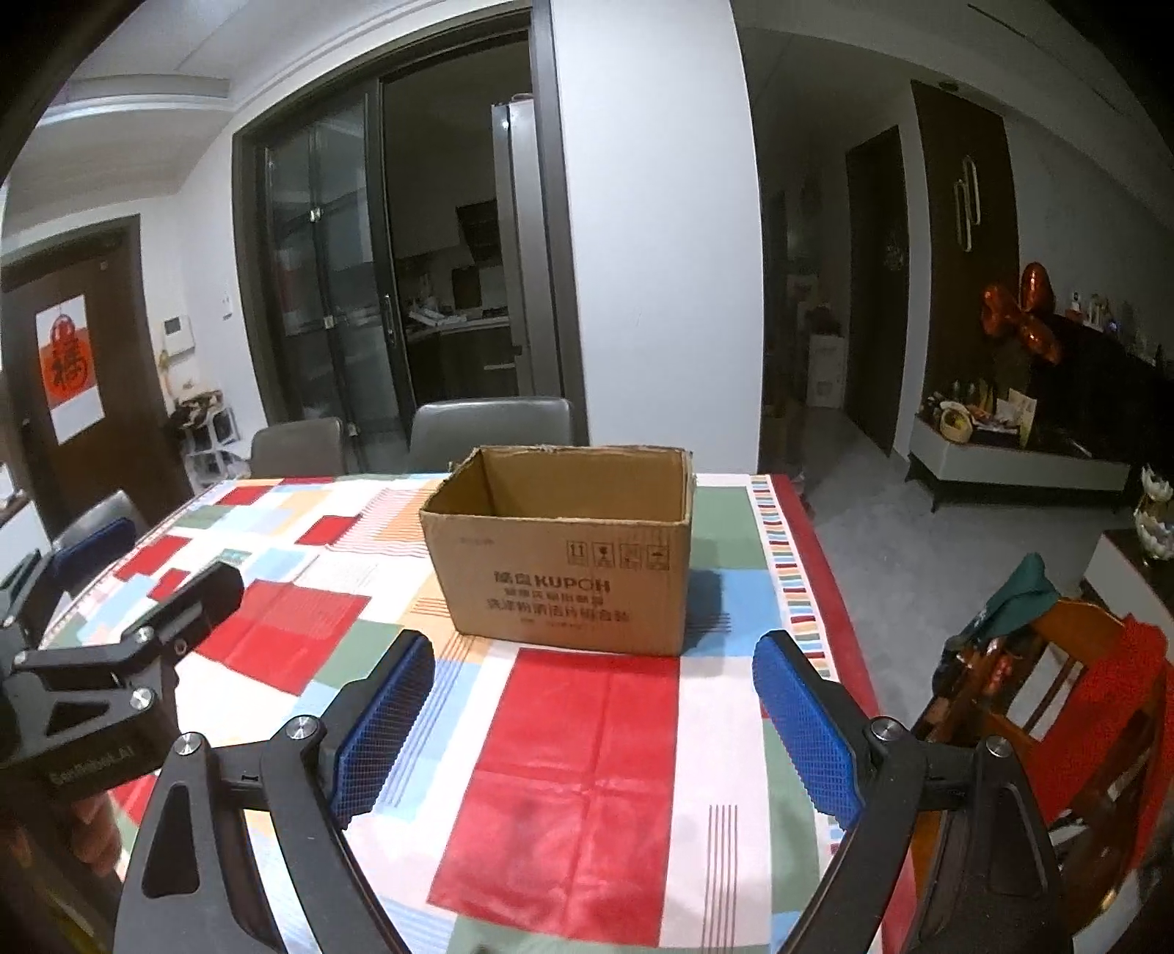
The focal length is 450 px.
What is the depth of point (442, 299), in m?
3.685
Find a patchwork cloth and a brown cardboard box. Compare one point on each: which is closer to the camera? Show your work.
Patchwork cloth: at (577, 803), depth ≈ 28.6 cm
Brown cardboard box: at (548, 544), depth ≈ 36.3 cm
Compare the depths: 28.6 < 36.3
Closer: patchwork cloth
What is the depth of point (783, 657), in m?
0.101
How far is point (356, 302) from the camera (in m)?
1.553
